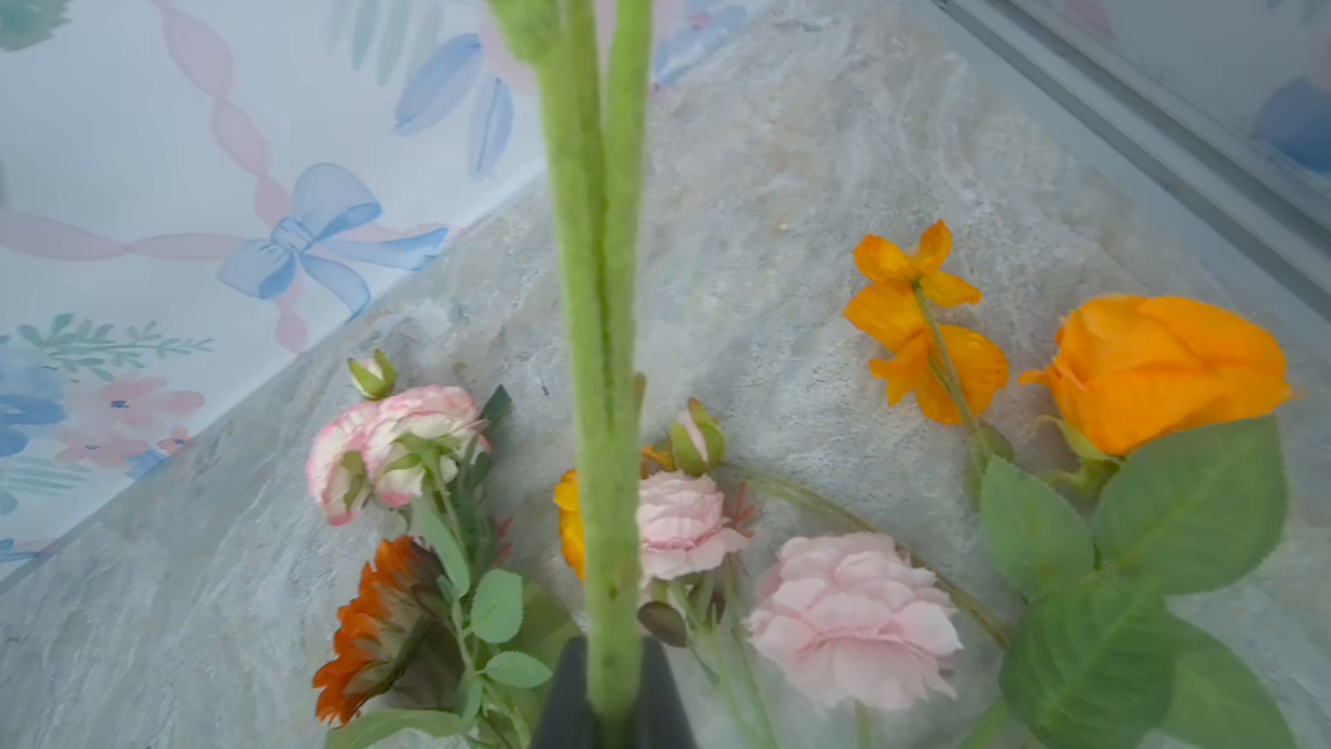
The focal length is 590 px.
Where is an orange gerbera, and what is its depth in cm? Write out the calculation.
Location: (384, 617)
Endpoints: (338, 612), (413, 655)
Span in the image = √((413 − 338)² + (655 − 612)²) = 86 px
Real span ≈ 4.4 cm
Distance = focal length × real span ÷ span in the image = 590 × 4.4 ÷ 86 = 30.2 cm
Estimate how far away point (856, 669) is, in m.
0.22
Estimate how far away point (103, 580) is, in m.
0.54
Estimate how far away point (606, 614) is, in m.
0.08
